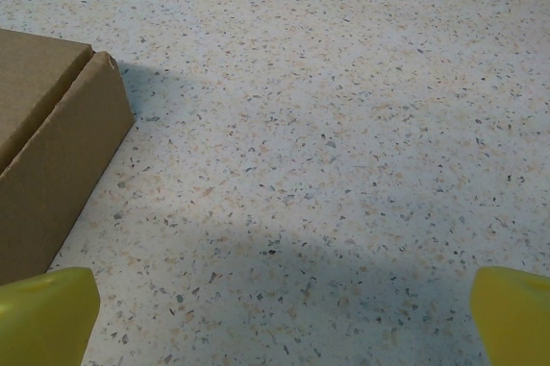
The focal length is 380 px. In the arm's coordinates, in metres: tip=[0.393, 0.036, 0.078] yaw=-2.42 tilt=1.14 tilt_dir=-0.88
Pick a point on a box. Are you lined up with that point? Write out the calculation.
Box: pixel (50, 116)
Spot straight below the gripper: (274, 345)
Gap right in the image ≈ -0.090 m
Gap up in the image ≈ 0.071 m
Image right, in the arm's axes = (cos(yaw), sin(yaw)) = (cos(-2.42), sin(-2.42)) = (-0.751, -0.661)
Image up, in the arm's axes = (-sin(yaw), cos(yaw)) = (0.661, -0.751)
Move = gap right · image right + gap up · image up = -0.090 · (-0.751, -0.661) + 0.071 · (0.661, -0.751) = (0.115, 0.006) m
Goal = tip + move = (0.393, 0.036) + (0.115, 0.006) = (0.508, 0.042) m
Distance to move = √(0.115² + 0.006²) = 0.115 m
Lined up (within 0.02 m)? 0.115 ≥ 0.02, so no
